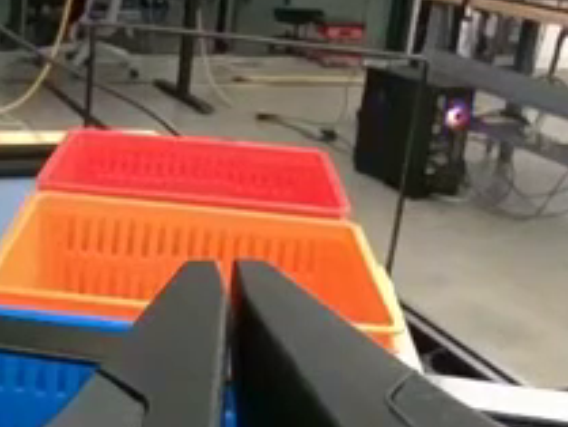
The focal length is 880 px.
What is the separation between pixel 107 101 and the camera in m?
3.924

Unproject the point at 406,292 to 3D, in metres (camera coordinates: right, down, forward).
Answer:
(0.332, 0.218, 2.597)

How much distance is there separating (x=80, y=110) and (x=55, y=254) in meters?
3.423

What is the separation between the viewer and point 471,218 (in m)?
3.240

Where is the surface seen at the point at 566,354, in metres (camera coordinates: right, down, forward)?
(0.701, 0.353, 2.390)

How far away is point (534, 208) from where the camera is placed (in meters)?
3.443

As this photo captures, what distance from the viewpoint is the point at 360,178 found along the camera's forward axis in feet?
11.664

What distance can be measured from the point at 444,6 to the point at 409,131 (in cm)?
71.4

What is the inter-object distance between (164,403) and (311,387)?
1.2 centimetres

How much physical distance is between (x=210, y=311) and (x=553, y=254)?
3.073m

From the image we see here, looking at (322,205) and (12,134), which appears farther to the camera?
(12,134)

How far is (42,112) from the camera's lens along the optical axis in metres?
3.576

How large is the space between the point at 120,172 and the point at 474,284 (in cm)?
238.7

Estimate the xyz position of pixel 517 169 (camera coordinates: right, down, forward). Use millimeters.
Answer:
(936, -184, 3793)

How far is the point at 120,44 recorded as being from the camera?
14.448ft

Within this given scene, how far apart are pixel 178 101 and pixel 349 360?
4102mm

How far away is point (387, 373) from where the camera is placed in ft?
0.254

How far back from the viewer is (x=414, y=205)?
331.4cm

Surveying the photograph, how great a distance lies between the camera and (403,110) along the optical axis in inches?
135.78
